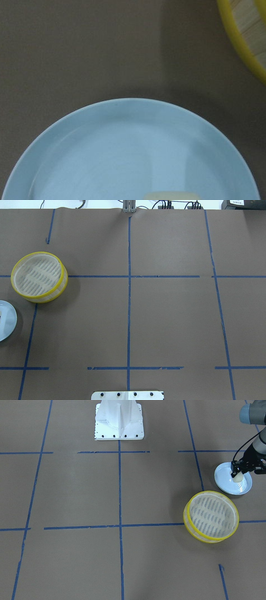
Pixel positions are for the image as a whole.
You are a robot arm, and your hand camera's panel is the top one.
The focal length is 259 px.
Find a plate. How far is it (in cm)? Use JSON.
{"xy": [97, 163], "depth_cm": 19.7}
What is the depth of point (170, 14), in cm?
20.1
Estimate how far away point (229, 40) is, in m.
0.20
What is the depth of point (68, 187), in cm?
19.6
